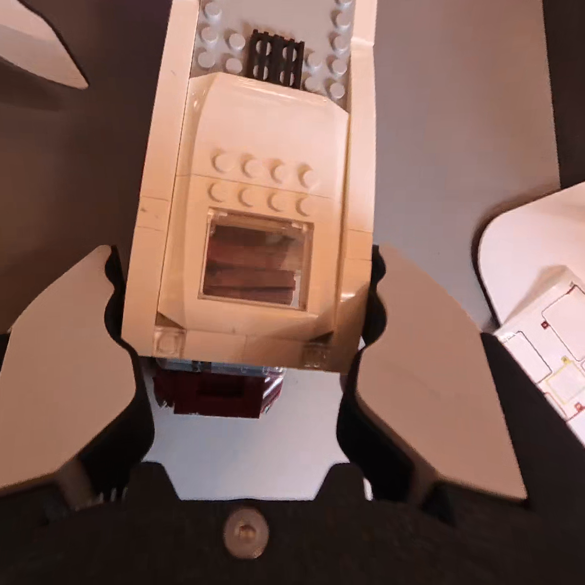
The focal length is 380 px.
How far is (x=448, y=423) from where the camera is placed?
0.073 metres

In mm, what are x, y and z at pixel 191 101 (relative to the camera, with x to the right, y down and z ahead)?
(-29, -53, 98)

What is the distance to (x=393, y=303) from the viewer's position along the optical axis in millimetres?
100

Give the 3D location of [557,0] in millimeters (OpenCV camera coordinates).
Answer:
(165, -188, 253)

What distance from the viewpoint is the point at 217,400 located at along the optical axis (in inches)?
5.37

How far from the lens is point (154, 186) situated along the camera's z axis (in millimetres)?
92

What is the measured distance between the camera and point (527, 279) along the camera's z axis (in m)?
0.228

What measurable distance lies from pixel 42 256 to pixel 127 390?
0.400ft

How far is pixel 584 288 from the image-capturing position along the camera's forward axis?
232 mm

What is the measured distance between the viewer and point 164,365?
0.419 feet

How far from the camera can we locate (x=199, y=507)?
0.053 metres

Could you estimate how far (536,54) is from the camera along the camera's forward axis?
9.68 inches

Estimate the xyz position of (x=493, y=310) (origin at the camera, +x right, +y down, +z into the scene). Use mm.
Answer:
(106, 8, 225)

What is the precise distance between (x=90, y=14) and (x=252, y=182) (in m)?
0.154

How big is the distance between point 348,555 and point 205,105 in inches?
3.95
